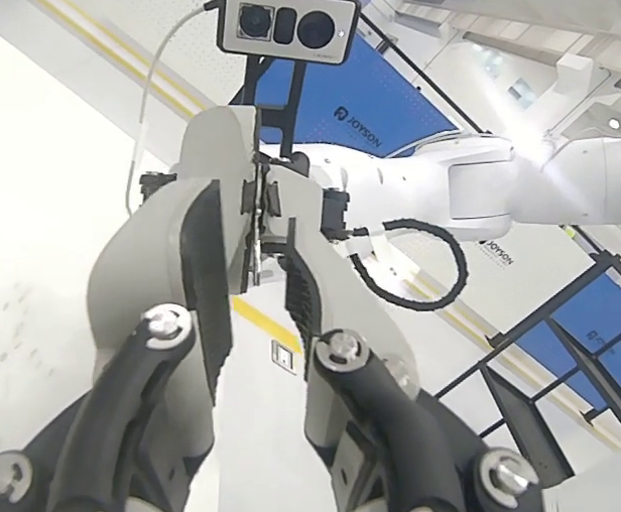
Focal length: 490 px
Given the spot at pixel (533, 415) and the spot at pixel (33, 165), return the one farther from the camera. spot at pixel (533, 415)
Looking at this photo, is the spot at pixel (102, 81) or the spot at pixel (119, 404) farther from where the picture was taken? spot at pixel (102, 81)
Please determine how far apart the spot at pixel (119, 404) and the spot at pixel (533, 415) are. I need it in cm. 261
If I'm looking through this camera, how far away is the spot at pixel (297, 136)? I need it in cm. 340
Please estimate how far the spot at pixel (69, 168) lies from the spot at pixel (97, 178). I need it in cm. 4
So is the spot at pixel (69, 168) further from the camera than 30 cm, would you say? (Y/N) Y
What distance separates the spot at pixel (97, 178) from the camera? I need it in cm. 54
